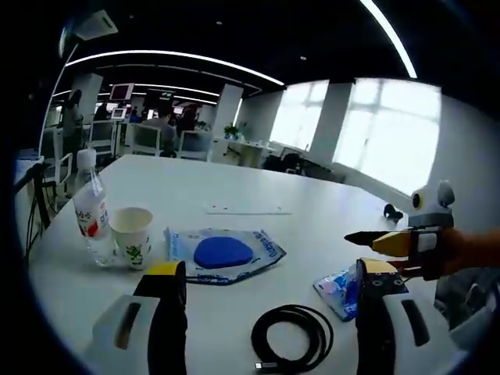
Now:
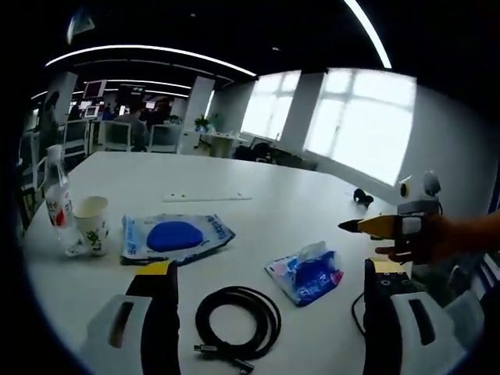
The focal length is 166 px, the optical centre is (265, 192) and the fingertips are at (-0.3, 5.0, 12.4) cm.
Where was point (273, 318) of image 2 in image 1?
[324, 334]
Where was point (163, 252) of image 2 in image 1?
[213, 269]
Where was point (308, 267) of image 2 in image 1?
[354, 285]
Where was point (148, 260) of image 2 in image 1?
[197, 278]
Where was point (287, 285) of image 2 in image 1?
[335, 302]
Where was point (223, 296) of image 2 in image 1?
[277, 314]
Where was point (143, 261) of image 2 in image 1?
[192, 278]
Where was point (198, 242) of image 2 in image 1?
[249, 259]
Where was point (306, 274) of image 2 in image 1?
[352, 292]
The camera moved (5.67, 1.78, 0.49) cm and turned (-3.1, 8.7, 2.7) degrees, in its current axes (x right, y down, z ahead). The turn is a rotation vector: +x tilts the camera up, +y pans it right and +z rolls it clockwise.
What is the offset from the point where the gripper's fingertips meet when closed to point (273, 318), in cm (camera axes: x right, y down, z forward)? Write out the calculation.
In image 1: (324, 334)
Lens distortion: too large to triangulate
Estimated depth ~ 17.9 cm
Right of the camera ~ 1.1 cm
Down from the camera ~ 17.2 cm
From the fingertips = (right, down, depth) - fingertips = (1.1, 17.2, 17.9) - (-0.3, 5.0, 12.4) = (1.4, 12.2, 5.5) cm
Between the fingers? no
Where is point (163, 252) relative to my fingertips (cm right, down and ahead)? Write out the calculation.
In image 1: (213, 269)
Lens distortion: too large to triangulate
Estimated depth ~ 22.9 cm
Right of the camera ~ -17.3 cm
Down from the camera ~ 10.1 cm
From the fingertips = (right, down, depth) - fingertips = (-17.3, 10.1, 22.9) - (-0.3, 5.0, 12.4) = (-17.0, 5.1, 10.5) cm
Between the fingers? no
